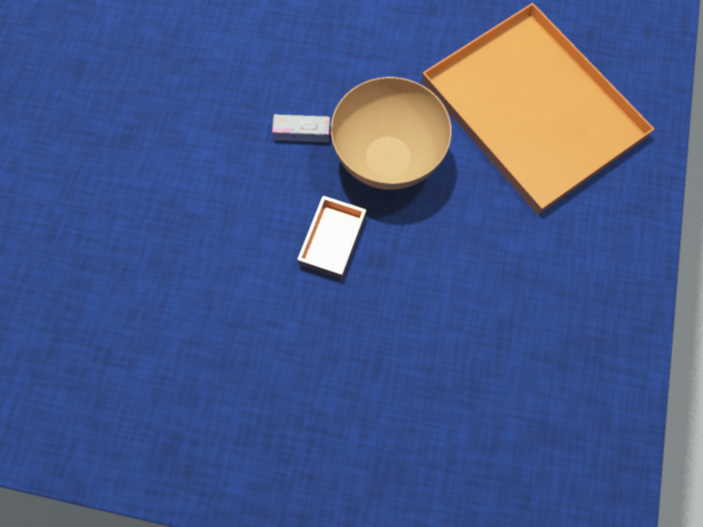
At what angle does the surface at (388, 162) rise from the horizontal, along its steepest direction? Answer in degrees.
0
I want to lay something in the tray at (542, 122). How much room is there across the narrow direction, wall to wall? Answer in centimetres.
18
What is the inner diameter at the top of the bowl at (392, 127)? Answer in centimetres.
14
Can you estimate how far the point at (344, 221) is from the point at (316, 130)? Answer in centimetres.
12
